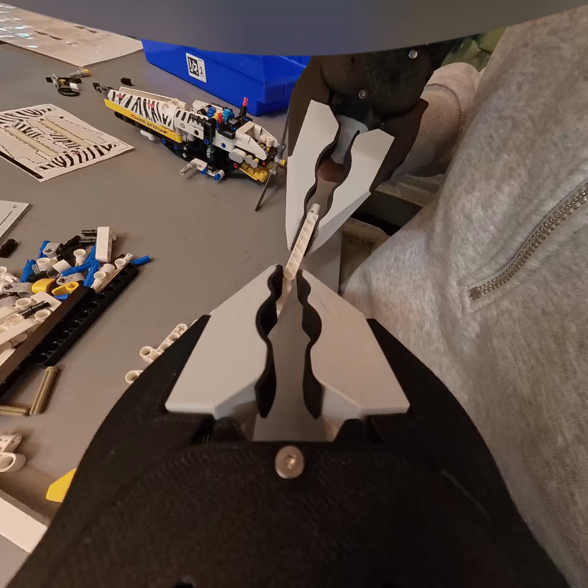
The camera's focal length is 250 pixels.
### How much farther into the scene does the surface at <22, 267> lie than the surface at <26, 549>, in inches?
3.3in

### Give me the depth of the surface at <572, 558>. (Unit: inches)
3.4in

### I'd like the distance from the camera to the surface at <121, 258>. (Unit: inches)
7.7in

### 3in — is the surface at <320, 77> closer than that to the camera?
No

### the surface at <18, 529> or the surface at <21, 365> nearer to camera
The surface at <18, 529>

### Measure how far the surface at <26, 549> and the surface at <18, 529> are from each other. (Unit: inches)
0.3in

